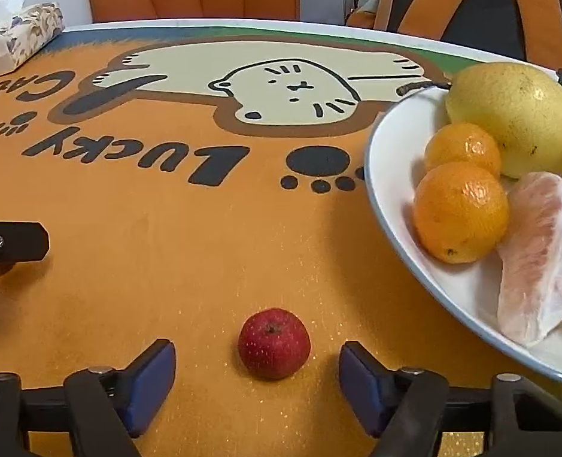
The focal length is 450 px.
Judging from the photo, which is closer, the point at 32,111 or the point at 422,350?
the point at 422,350

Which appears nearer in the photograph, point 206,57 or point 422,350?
point 422,350

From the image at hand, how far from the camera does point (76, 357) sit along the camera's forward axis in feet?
0.572

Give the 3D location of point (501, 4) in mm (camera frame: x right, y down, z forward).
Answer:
(323, -325, 533)

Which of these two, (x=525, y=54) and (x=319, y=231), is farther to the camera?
(x=525, y=54)

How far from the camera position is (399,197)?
18.8 cm

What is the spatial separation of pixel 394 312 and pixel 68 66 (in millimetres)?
438

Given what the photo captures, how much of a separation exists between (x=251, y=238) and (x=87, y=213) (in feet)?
0.336

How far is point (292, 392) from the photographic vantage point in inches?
6.30

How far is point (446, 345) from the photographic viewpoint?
168mm

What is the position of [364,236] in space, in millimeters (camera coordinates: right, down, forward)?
(41, 4, 215)

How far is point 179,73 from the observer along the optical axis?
0.373 m

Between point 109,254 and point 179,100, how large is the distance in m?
0.163

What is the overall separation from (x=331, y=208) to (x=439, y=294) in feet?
0.335

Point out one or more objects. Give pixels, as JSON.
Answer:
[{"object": "plate", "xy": [470, 302]}]

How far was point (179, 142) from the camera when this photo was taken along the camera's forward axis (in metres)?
0.289

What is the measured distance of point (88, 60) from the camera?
1.436 feet

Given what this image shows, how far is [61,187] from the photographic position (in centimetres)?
26.6
